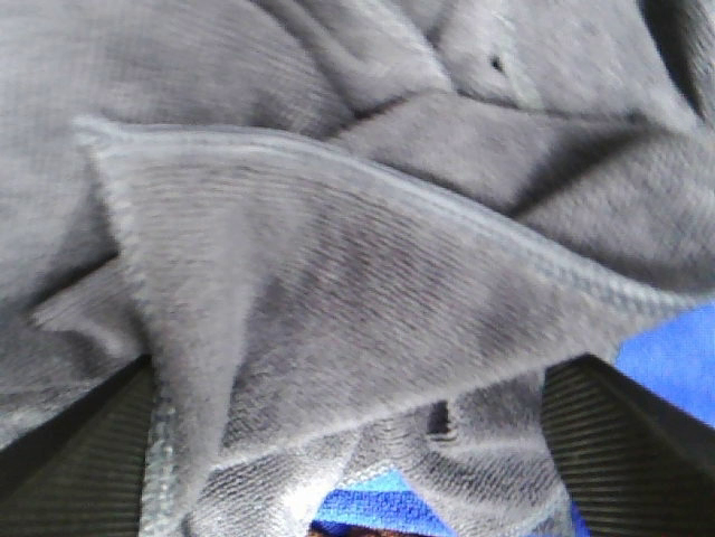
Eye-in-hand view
Input: Which lies at a shorter distance from the camera: the surface at [306, 111] or the bright blue cloth @ [670, 357]? Tell me briefly.
Output: The surface at [306, 111] is nearer the lens.
Input: Which lies at a shorter distance from the camera: the surface at [429, 104] or the surface at [660, 91]? Tell me briefly.
Output: The surface at [429, 104] is nearer the lens.
Input: Which lies at a shorter distance from the camera: the surface at [667, 326] or the towel @ [335, 280]? Tell me briefly.
Output: The towel @ [335, 280] is nearer the lens.
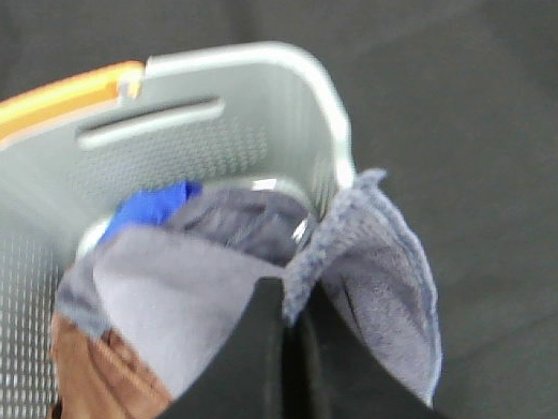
Input: Which lies at a shorter distance from the camera: the blue cloth @ [151, 206] or the basket @ [210, 83]? Tell me briefly.
Output: The basket is nearer the lens.
Input: Which lies at a shorter distance from the camera: the brown cloth @ [103, 382] or the surface at [311, 379]? Tell me briefly.
Output: The surface at [311, 379] is nearer the lens.
Input: Which lies at a shorter distance from the camera: the surface at [4, 242] or the surface at [426, 138]? Tell me briefly.
Output: The surface at [4, 242] is nearer the lens.
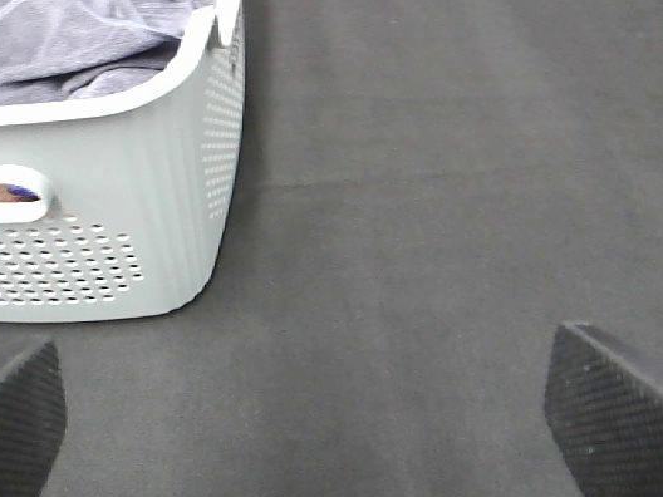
Input: Which lies at a shorter distance from the camera: the grey perforated basket @ [142, 188] or the surface at [579, 308]? Tell me briefly.
Output: The grey perforated basket @ [142, 188] is nearer the lens.
Input: Which lies at a shorter distance from the camera: the surface at [335, 200] or the surface at [137, 226]? Tell me briefly.
Output: The surface at [137, 226] is nearer the lens.
Input: Which lies at a shorter distance from the camera: the surface at [413, 293] or the surface at [524, 99]? Tell me briefly.
Output: The surface at [413, 293] is nearer the lens.
